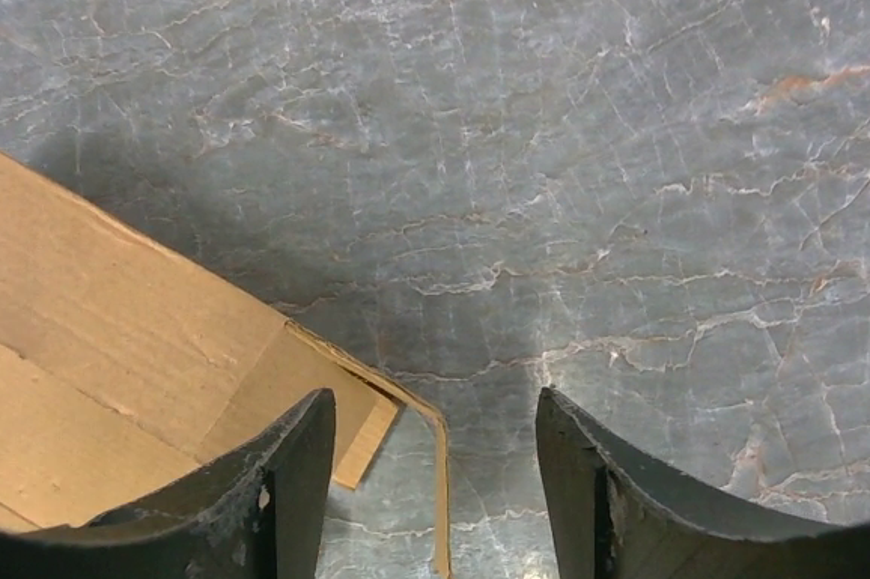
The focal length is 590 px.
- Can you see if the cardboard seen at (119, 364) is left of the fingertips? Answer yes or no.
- yes
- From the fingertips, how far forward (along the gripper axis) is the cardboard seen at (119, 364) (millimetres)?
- 21 millimetres
